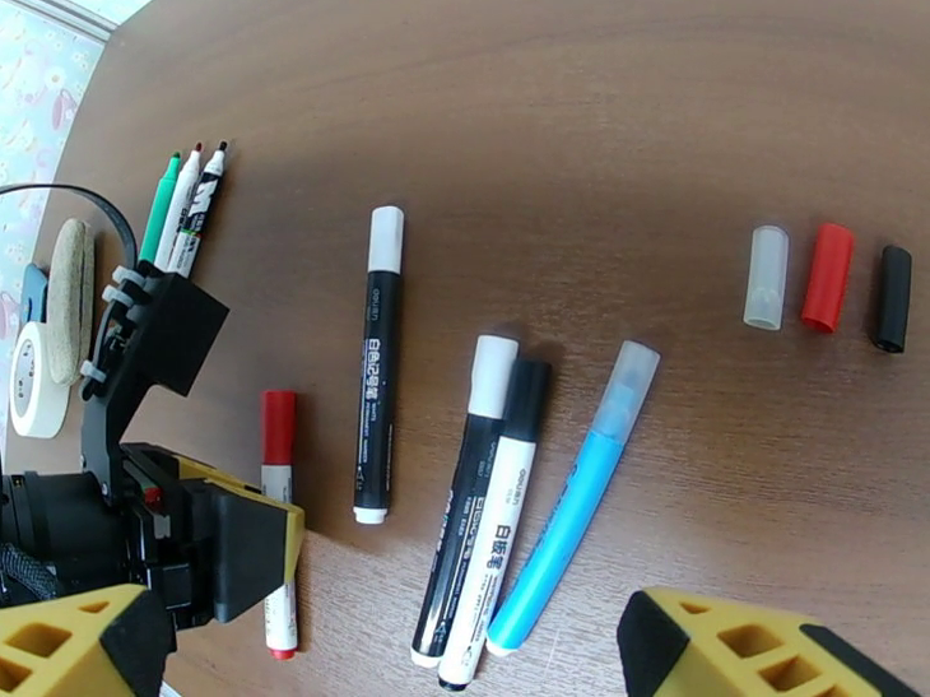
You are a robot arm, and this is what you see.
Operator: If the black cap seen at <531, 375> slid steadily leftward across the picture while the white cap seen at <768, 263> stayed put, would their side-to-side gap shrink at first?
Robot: no
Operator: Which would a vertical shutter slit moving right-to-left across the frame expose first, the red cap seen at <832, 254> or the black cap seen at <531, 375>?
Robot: the red cap
